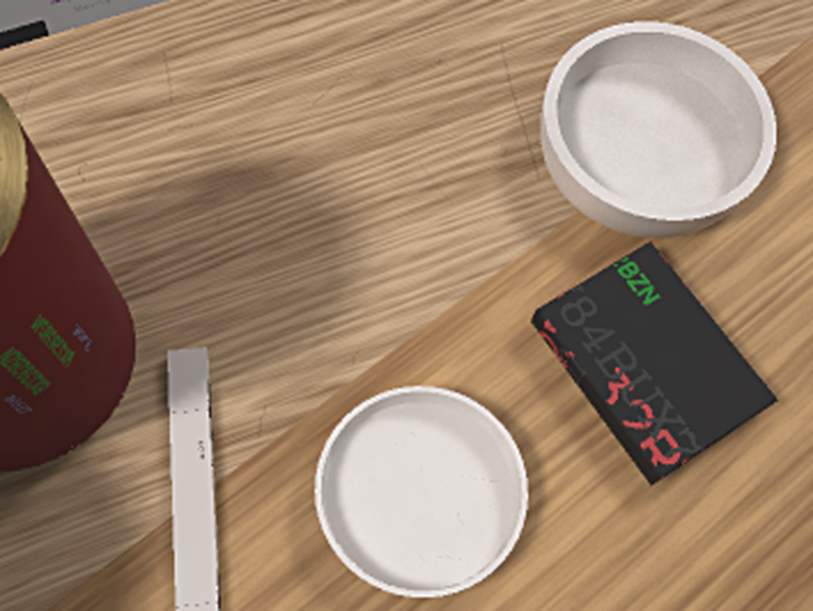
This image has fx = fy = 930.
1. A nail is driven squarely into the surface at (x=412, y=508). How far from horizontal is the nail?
90 deg.
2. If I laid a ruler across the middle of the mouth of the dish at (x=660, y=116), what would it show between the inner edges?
7 centimeters.
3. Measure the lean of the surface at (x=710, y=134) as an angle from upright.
90 deg.
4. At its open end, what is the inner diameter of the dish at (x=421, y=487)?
6 centimeters.
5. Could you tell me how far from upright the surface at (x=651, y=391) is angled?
90 deg.
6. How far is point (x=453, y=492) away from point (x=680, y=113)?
16 centimeters.
